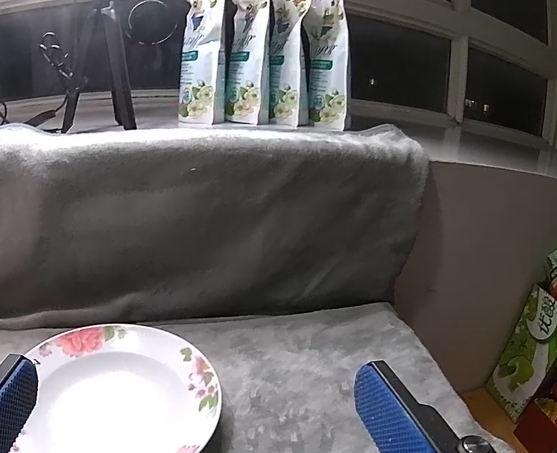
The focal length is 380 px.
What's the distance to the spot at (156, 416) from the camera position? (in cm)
26.5
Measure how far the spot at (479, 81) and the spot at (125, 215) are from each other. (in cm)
147.6
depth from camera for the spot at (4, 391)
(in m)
0.073
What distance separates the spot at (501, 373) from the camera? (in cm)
64.3
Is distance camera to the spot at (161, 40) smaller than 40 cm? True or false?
False.
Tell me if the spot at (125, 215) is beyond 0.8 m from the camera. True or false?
False.
